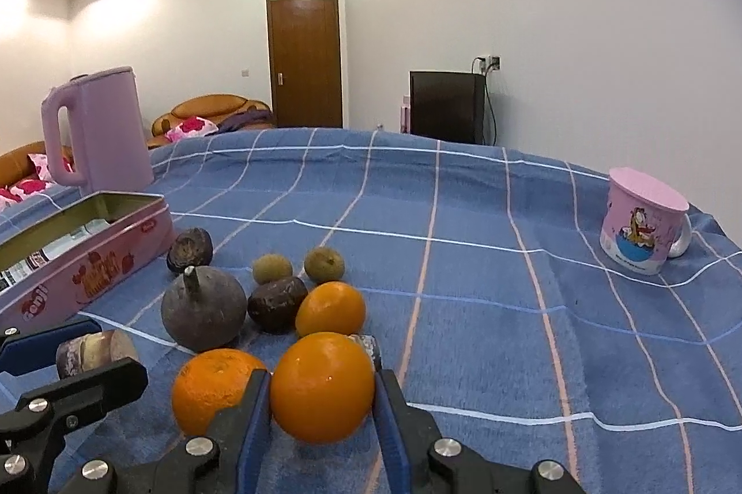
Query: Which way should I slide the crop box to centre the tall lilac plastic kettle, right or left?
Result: left
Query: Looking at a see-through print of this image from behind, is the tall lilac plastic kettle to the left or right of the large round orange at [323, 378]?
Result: right
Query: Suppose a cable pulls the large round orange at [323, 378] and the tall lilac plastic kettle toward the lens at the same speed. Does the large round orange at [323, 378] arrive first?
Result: yes
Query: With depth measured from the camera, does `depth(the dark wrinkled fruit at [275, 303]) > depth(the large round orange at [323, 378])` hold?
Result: yes
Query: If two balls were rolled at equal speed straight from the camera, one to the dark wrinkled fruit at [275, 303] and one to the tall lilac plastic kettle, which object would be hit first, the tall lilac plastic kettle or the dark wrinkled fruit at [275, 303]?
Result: the dark wrinkled fruit
